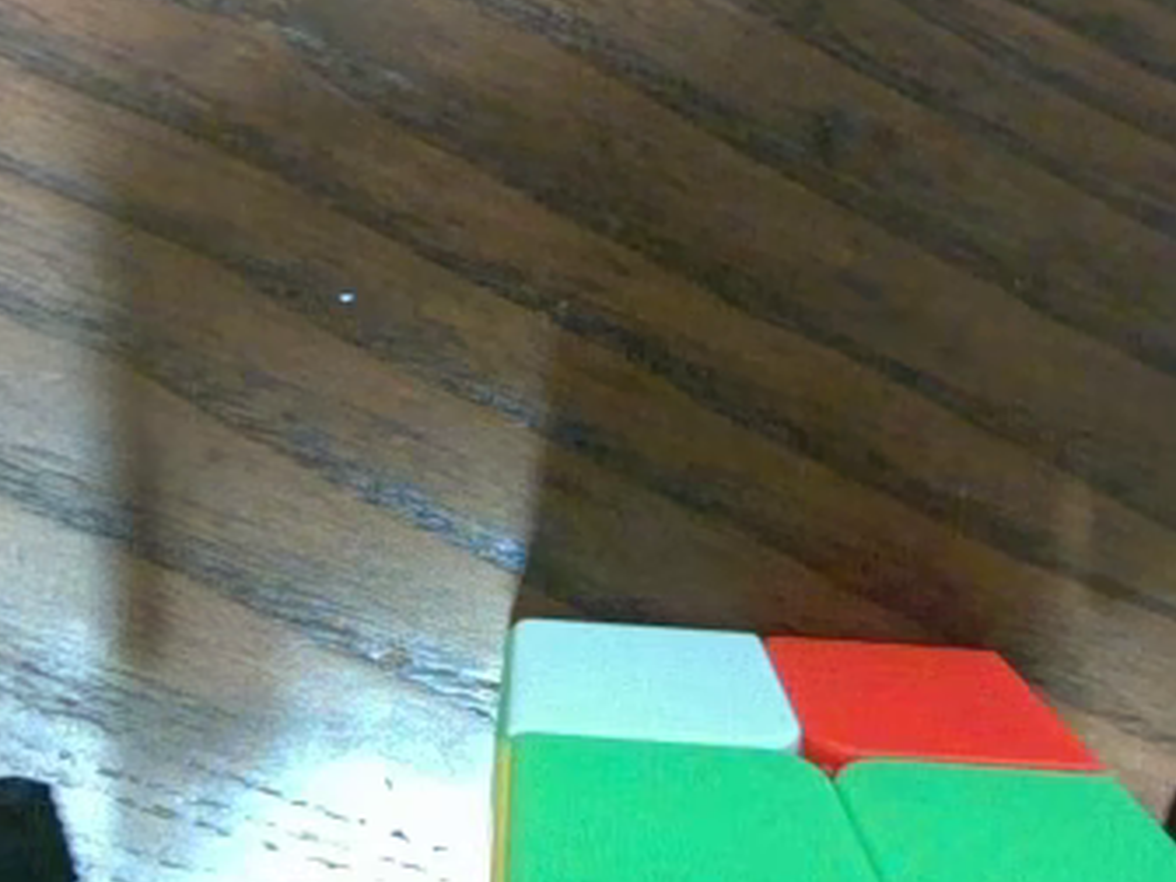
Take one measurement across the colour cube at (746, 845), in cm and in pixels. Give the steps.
Actual span ≈ 4.7 cm
Opposite edges: (495, 845), (1174, 845)
Apparent span = 1174 − 495 = 679 px
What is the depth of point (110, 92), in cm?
10.0
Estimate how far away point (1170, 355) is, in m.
0.109
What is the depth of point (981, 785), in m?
0.085
